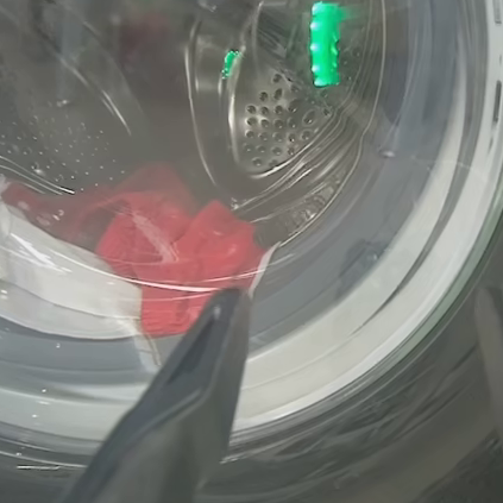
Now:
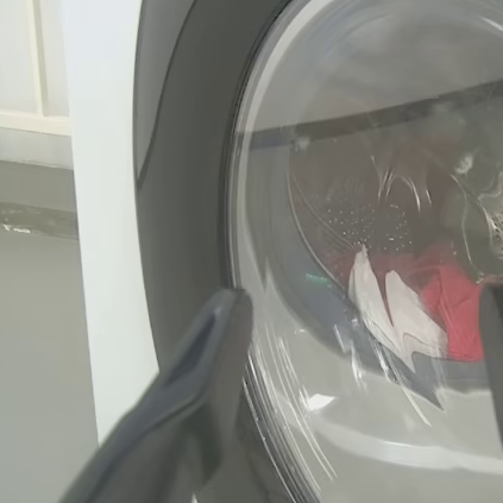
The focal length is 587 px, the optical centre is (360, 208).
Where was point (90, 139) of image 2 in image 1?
out of view
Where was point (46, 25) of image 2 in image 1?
out of view
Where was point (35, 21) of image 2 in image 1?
out of view
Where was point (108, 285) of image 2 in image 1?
out of view
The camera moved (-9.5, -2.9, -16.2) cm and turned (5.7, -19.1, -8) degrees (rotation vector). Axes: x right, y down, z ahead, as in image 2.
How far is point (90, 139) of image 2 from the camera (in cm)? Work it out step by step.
Same point in image 1: out of view, so can't triangulate
Depth by eye ≈ 41.8 cm
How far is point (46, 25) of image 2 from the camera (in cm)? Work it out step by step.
Same point in image 1: out of view, so can't triangulate
Depth by eye ≈ 109.0 cm
